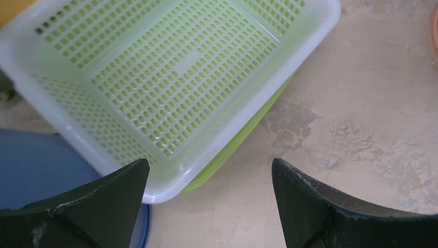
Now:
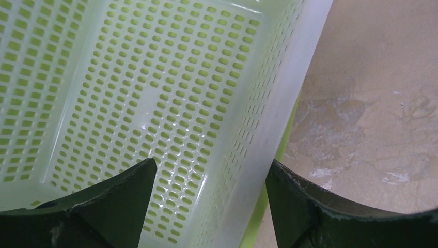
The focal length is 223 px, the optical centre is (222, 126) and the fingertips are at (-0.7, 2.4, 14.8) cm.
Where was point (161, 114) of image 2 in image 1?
[196, 69]
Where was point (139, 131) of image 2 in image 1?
[177, 73]
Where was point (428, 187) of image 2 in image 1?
[333, 175]
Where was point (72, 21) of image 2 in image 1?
out of view
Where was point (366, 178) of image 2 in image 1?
[303, 159]
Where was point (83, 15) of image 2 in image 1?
out of view
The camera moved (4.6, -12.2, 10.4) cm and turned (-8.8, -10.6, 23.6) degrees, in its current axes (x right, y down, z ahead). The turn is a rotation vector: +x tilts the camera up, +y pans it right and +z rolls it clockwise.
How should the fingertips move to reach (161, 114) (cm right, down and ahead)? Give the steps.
In image 1: (196, 69)
Lens distortion: small
Corrected for the turn = (196, 69) rotated by (8.8, 10.6, -23.6) degrees = (208, 40)
Parallax in y = 40 − 114 = -74 px
Pixels from centre = 40 − 126 = -86 px
Depth = (focal length × move down − pixels from centre × move ahead) ÷ parallax = (223 × (-12.2) − (-86) × 10.4) ÷ (-74) = (-2720.6 − (-894.4)) ÷ (-74) = -1826.2 ÷ (-74) = 24.7 cm
Right of the camera = (x − centre x) × depth ÷ focal length = (161 − 222) × 24.7 ÷ 223 = -6.8 cm
Down from the camera = (y − centre y) × depth ÷ focal length = (114 − 126) × 24.7 ÷ 223 = -1.3 cm
Offset = (right, down, depth) − fingertips = (-6.8, -1.3, 24.7) − (-0.7, 2.4, 14.8) = (-6.1, -3.7, 9.9) cm
Between the fingers? no
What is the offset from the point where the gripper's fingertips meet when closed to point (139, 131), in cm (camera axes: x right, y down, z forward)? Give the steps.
In image 1: (177, 73)
Lens distortion: small
Corrected for the turn = (177, 73) rotated by (8.8, 10.6, -23.6) degrees = (192, 53)
Parallax in y = 53 − 131 = -78 px
Pixels from centre = 53 − 126 = -73 px
Depth = (focal length × move down − pixels from centre × move ahead) ÷ parallax = (223 × (-12.2) − (-73) × 10.4) ÷ (-78) = (-2720.6 − (-759.2)) ÷ (-78) = -1961.4 ÷ (-78) = 25.1 cm
Right of the camera = (x − centre x) × depth ÷ focal length = (139 − 222) × 25.1 ÷ 223 = -9.3 cm
Down from the camera = (y − centre y) × depth ÷ focal length = (131 − 126) × 25.1 ÷ 223 = 0.6 cm
Offset = (right, down, depth) − fingertips = (-9.3, 0.6, 25.1) − (-0.7, 2.4, 14.8) = (-8.6, -1.8, 10.3) cm
Between the fingers? no
